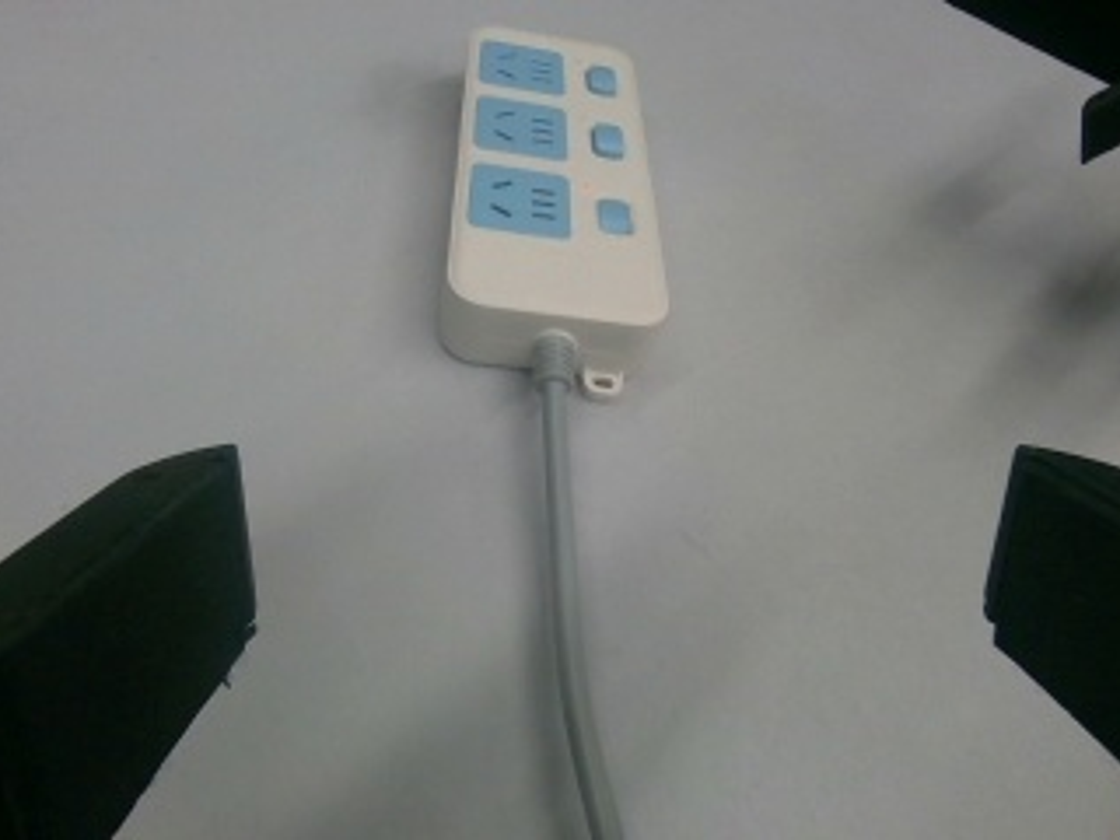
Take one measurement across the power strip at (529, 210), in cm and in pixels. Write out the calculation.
True size ~ 7.0 cm
Endpoints: (456, 202), (657, 224)
Size in pixels = sqrt((657 - 456)**2 + (224 - 202)**2) = 202 px
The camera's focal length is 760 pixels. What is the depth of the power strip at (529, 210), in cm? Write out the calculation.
Distance from the camera = focal length * true size / size in pixels = 760 * 7.0 / 202 = 26.3 cm
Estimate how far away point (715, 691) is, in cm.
20.2
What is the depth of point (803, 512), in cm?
24.1
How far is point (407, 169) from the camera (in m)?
0.300
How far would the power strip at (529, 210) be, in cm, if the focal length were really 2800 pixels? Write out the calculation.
Distance from the camera = focal length * true size / size in pixels = 2800 * 7.0 / 202 = 97.0 cm
